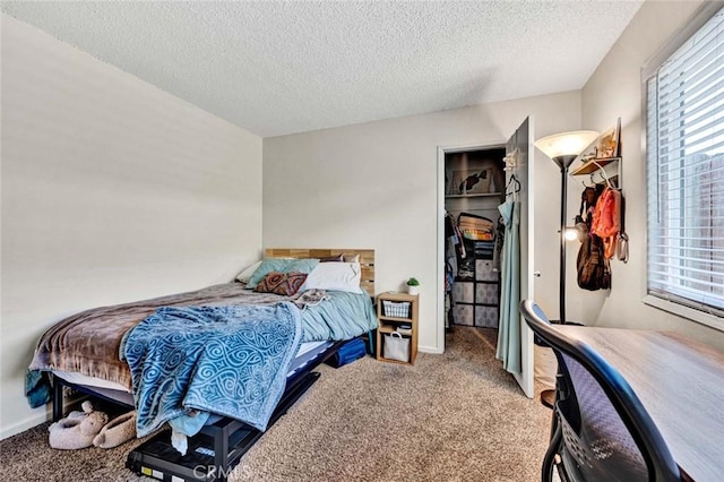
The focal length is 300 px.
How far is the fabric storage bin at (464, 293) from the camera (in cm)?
403.1
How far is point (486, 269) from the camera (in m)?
3.957
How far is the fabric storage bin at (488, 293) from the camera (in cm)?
394.2
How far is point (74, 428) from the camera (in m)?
1.694
